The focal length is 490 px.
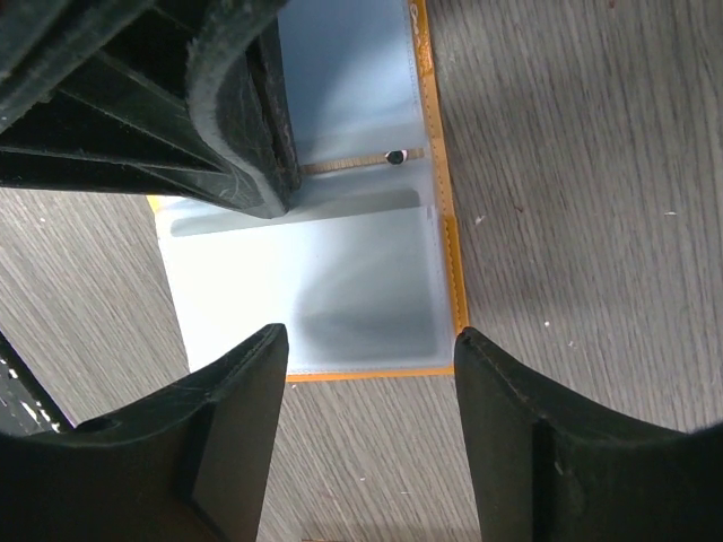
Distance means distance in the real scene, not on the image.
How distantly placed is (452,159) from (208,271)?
0.286 feet

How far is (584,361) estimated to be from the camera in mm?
169

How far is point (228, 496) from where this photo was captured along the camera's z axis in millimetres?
92

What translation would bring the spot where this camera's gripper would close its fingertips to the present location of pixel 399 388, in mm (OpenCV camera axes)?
(13, 26, 42)

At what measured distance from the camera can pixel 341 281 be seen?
0.155 metres

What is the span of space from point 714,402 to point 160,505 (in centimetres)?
18.2

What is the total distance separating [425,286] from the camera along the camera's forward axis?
0.150m

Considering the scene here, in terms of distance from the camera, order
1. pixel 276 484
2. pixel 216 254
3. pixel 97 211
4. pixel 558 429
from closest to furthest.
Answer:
pixel 558 429 → pixel 216 254 → pixel 97 211 → pixel 276 484

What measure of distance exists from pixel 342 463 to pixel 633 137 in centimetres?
17.0

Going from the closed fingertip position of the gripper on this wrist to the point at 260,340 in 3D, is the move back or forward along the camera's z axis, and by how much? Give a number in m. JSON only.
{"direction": "back", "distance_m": 0.021}

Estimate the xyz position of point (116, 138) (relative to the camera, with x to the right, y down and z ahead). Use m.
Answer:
(-0.049, -0.027, 0.100)

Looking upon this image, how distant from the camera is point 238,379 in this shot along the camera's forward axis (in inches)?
3.93

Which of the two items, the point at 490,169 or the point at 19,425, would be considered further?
the point at 19,425

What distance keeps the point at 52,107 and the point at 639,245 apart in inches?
6.10

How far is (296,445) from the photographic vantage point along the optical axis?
0.710 feet

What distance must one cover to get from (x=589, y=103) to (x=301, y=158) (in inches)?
3.29

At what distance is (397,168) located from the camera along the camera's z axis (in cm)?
14.4

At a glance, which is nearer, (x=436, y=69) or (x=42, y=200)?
(x=436, y=69)

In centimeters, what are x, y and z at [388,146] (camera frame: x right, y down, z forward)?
(0.8, -3.6, 14.2)

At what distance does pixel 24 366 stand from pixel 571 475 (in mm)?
249

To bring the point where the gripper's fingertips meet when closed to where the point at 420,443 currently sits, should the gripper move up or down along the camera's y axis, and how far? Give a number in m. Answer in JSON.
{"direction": "down", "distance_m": 0.052}

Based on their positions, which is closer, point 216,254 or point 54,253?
point 216,254

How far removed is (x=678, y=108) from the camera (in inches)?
5.08

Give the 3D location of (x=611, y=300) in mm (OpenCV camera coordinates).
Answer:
(82, 10, 157)

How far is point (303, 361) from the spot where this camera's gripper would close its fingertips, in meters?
0.032

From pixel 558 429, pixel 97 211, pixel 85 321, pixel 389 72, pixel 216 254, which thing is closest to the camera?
pixel 558 429

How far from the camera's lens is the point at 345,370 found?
0.167m
